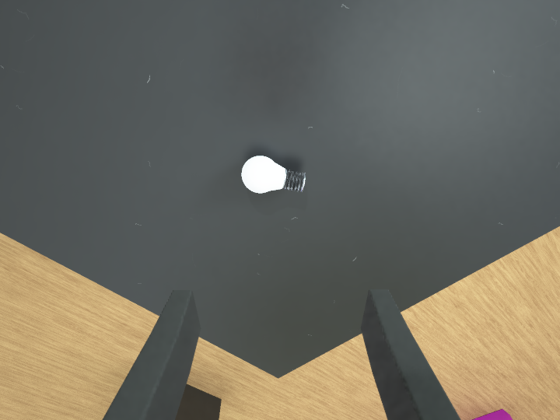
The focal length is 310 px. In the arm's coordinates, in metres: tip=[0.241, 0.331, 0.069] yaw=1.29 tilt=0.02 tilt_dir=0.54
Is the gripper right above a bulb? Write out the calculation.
Bulb: at (270, 176)
Where the gripper would land: (276, 150)
Error right in the image: about -0.005 m
Error up in the image: about -0.010 m
Image right, in the arm's axes = (cos(yaw), sin(yaw)) = (cos(1.29), sin(1.29)) = (0.277, 0.961)
Image up, in the arm's axes = (-sin(yaw), cos(yaw)) = (-0.961, 0.277)
Move = error right * image right + error up * image up = -0.005 * (0.277, 0.961) + (-0.010) * (-0.961, 0.277) = (0.008, -0.008) m
New position = tip + move = (0.241, 0.331) + (0.008, -0.008) = (0.249, 0.323) m
Length of the move = sqrt(0.008^2 + (-0.008)^2) = 0.011 m
Lined up (within 0.02 m)? 0.011 < 0.02, so yes
